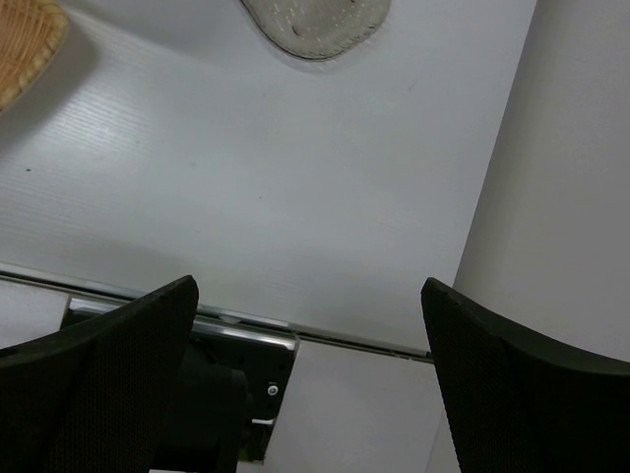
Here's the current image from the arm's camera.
What depth would a depth sensor at the camera report for the spot at pixel x=317, y=91? (Unit: metres)
0.359 m
I want to know how far the spot at pixel x=484, y=385 is from the camera. (Unit: metres)
0.090 m
Is the separation between the spot at pixel x=484, y=22 and the camera under 0.2 m?
nope
How much is the distance from the spot at pixel x=364, y=238 to the spot at pixel x=315, y=286? (Unit: metres)
0.069 m
Compare the depth of the spot at pixel x=471, y=153 and the spot at pixel x=262, y=127. Which is farther?
the spot at pixel x=471, y=153
How far is the spot at pixel x=364, y=238 from me, looking through this camera? (Unit: metres)
0.392 m
Is the separation between the spot at pixel x=315, y=286 and the camera under 0.8 m?
yep
